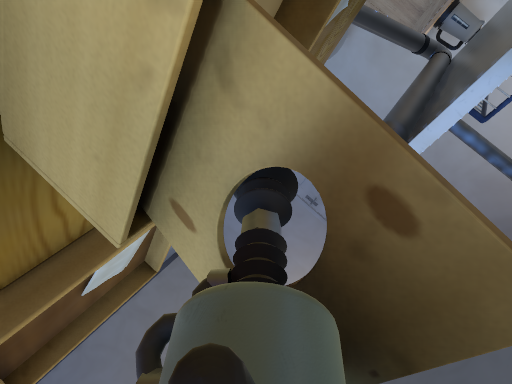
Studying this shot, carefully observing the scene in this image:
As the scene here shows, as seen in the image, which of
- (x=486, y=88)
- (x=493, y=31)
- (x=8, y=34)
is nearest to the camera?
(x=8, y=34)

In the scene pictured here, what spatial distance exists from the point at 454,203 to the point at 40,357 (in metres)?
0.501

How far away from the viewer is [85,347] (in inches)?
161.02

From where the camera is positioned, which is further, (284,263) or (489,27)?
(489,27)

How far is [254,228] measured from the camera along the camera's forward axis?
3.98 inches

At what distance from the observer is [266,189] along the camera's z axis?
0.355 feet

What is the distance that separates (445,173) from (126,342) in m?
4.131

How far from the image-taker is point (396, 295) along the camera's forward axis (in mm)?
86

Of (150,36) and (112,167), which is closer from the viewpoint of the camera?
(150,36)

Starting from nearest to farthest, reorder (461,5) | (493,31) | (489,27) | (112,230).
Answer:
(112,230)
(493,31)
(489,27)
(461,5)

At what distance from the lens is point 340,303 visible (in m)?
0.099

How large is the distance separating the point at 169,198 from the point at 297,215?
358.1 cm

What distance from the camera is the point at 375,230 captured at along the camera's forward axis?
83mm

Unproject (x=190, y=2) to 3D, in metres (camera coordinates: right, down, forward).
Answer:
(-0.014, -0.040, 0.071)

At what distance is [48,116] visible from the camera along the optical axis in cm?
12.4

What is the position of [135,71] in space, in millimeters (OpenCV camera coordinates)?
(-32, -32, 89)

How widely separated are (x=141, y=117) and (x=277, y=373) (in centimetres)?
7.6

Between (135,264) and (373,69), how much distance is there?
99.30 inches

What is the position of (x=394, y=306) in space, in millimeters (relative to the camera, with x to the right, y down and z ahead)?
(36, 30, 87)

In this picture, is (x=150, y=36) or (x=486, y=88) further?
(x=486, y=88)

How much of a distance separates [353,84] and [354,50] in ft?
0.832

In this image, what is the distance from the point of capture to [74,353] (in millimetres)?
4009

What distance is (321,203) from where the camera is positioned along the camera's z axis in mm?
3437
